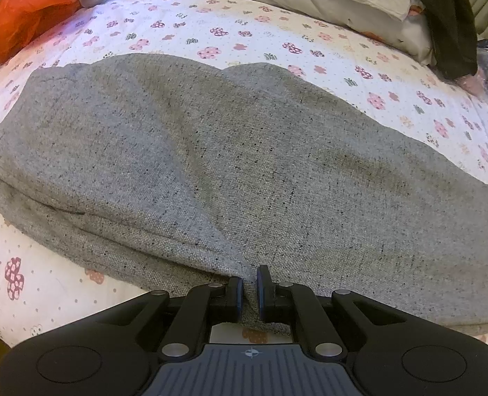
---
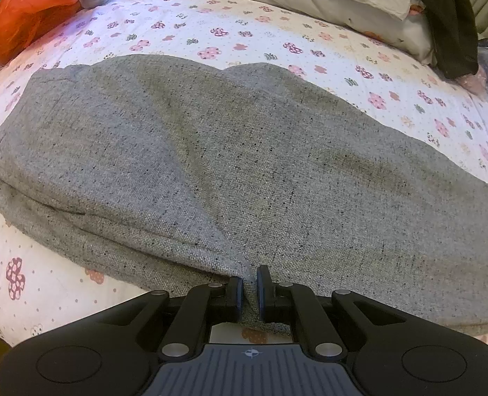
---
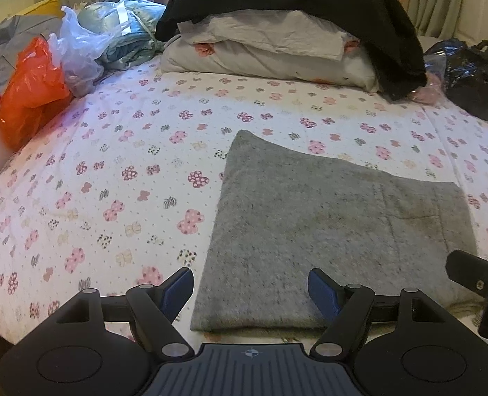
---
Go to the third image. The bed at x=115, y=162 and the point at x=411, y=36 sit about 29.5 in from each other.
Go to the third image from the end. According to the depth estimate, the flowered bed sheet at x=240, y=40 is 12.8 in from the camera.
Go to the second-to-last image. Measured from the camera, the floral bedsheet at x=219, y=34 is 13.2 in away.
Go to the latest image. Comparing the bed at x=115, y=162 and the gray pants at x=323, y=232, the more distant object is the bed.
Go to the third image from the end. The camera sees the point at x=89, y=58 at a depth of 11.3 in.
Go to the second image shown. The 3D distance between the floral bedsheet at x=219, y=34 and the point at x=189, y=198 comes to 12.0 in.
